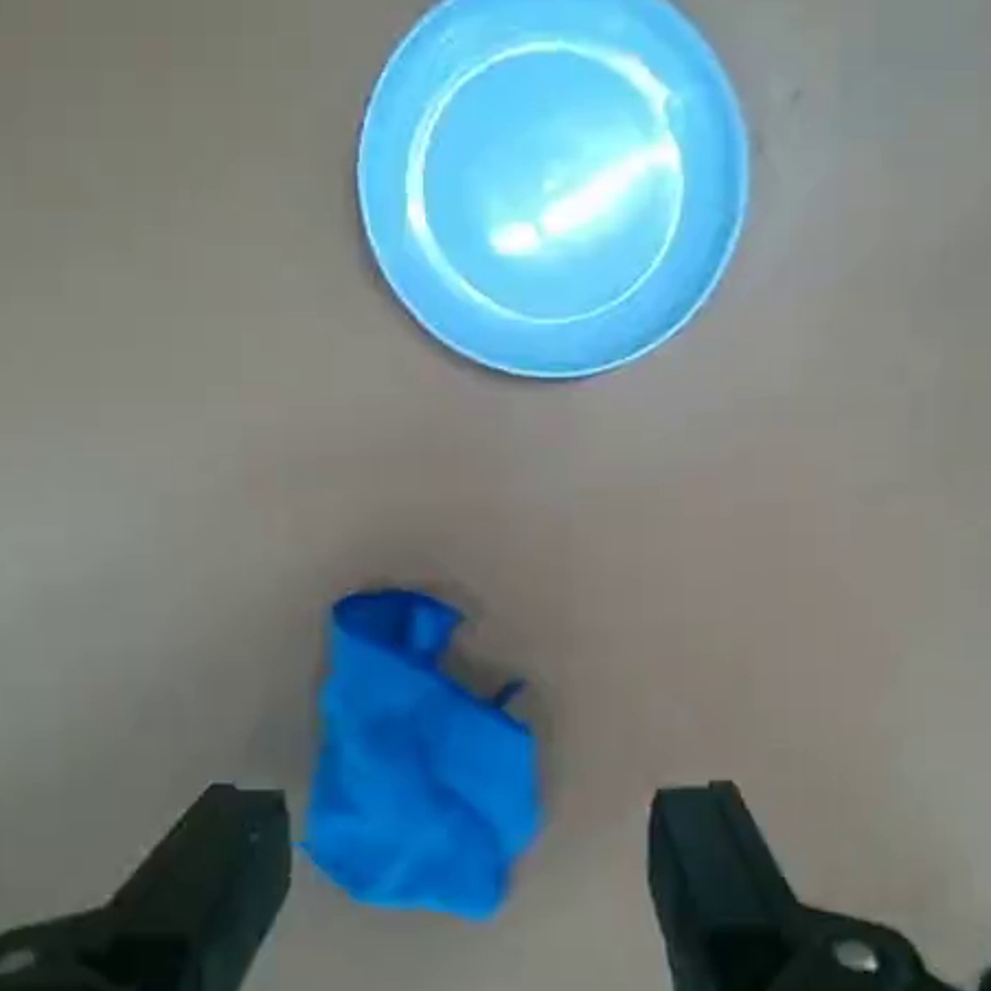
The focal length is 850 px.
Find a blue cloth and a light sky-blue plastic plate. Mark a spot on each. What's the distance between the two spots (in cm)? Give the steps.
Blue cloth: pixel (426, 794), depth ≈ 47.8 cm
Light sky-blue plastic plate: pixel (553, 174), depth ≈ 44.6 cm
Difference in the image plane ≈ 34.4 cm
Depth difference = 47.8 − 44.6 = 3.2 cm
Straight-line distance = √(difference in the image plane² + depth difference²) = √(34.4² + 3.2²) = 34.5 cm
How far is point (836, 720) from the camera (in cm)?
53.0
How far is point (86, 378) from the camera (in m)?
0.46
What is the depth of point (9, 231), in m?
0.44
